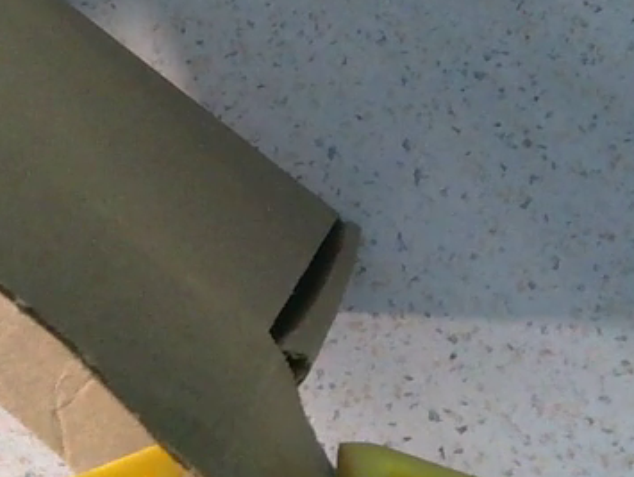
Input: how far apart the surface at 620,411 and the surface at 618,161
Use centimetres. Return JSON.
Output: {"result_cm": 8.2}
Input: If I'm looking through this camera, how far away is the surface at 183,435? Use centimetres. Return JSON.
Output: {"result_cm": 8.6}
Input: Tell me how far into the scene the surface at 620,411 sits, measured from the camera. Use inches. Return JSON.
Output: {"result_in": 9.2}
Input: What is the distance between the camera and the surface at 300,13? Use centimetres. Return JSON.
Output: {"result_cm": 26.0}
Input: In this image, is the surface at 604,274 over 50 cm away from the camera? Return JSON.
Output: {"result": false}
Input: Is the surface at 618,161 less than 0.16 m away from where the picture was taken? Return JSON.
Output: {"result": false}
